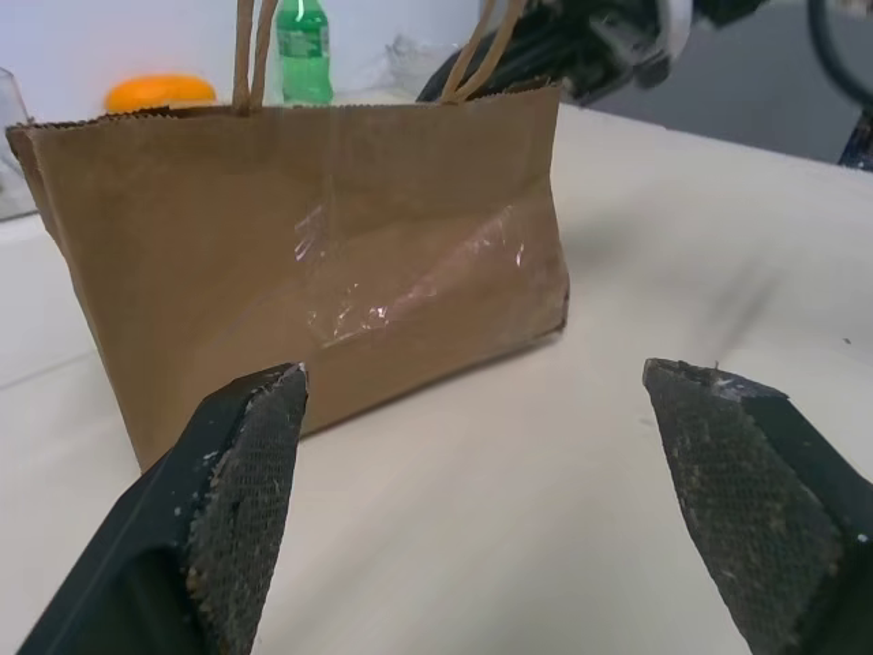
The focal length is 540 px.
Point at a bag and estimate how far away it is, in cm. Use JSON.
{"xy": [368, 244], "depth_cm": 23.1}
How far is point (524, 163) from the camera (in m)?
0.26
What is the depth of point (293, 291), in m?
0.22
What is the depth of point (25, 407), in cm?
23.0
